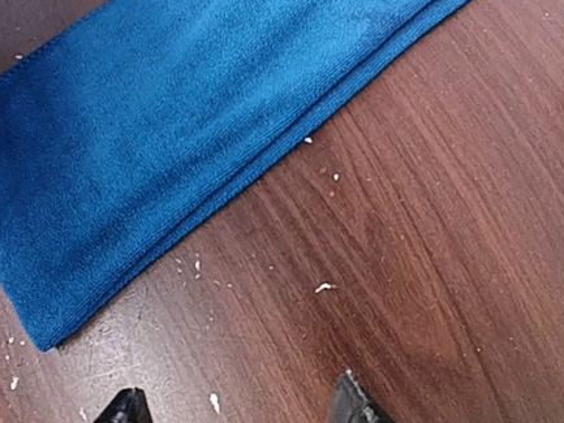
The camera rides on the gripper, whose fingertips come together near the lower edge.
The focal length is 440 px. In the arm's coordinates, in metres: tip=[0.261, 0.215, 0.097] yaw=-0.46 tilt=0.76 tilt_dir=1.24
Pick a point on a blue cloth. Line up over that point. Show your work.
Blue cloth: at (140, 119)
Spot straight below the gripper: (267, 372)
Error right in the picture ≈ -0.056 m
Error up in the picture ≈ 0.116 m
Picture right, in the arm's axes = (cos(yaw), sin(yaw)) = (cos(-0.46), sin(-0.46)) = (0.896, -0.444)
Picture up, in the arm's axes = (-sin(yaw), cos(yaw)) = (0.444, 0.896)
Move = error right × picture right + error up × picture up = -0.056 × (0.896, -0.444) + 0.116 × (0.444, 0.896) = (0.001, 0.129) m
Target = tip + move = (0.261, 0.215) + (0.001, 0.129) = (0.262, 0.344) m
Distance to move = √(0.001² + 0.129²) = 0.129 m
Lined up to begin with (within 0.02 m)? 0.129 ≥ 0.02, so no
